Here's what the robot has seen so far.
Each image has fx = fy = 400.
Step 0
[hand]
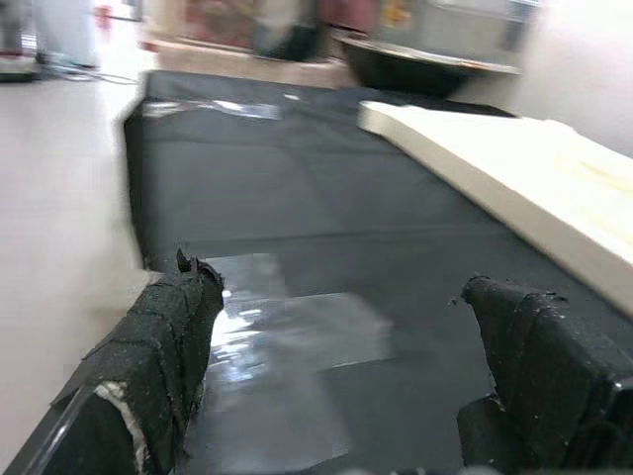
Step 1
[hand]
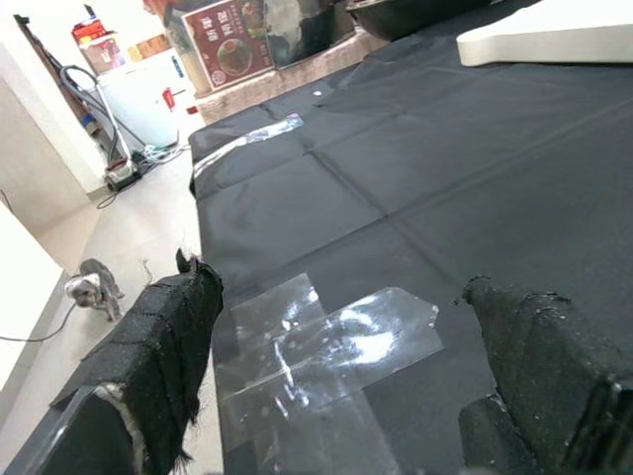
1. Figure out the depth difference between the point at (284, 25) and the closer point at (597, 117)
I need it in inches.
27.2
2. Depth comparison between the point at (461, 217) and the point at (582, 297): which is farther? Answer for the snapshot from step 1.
point at (461, 217)
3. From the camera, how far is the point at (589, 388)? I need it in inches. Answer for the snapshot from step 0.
2.4
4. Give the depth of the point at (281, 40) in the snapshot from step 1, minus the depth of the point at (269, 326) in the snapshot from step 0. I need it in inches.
31.4
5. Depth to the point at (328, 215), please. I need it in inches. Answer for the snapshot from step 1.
13.0
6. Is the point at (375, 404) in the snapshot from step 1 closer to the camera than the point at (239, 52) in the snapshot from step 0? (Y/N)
Y
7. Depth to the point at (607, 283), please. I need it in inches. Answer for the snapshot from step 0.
12.8
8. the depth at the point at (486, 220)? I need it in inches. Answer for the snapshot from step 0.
16.0
